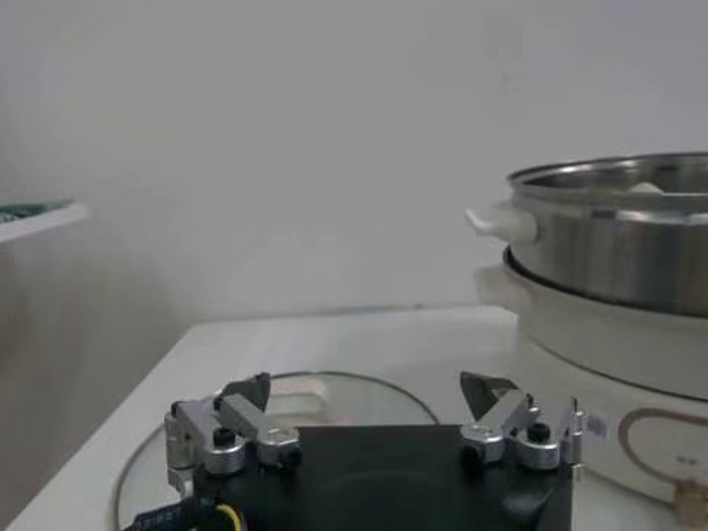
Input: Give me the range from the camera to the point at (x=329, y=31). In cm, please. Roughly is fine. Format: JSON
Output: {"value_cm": 64}
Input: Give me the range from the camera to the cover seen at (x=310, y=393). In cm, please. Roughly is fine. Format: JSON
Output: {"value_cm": 40}
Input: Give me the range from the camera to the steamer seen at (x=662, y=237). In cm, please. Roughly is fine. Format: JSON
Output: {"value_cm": 28}
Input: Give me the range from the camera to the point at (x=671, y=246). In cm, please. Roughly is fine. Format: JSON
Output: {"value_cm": 28}
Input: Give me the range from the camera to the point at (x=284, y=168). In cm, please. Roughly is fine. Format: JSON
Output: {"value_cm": 69}
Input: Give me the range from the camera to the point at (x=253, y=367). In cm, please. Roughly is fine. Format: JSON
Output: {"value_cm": 59}
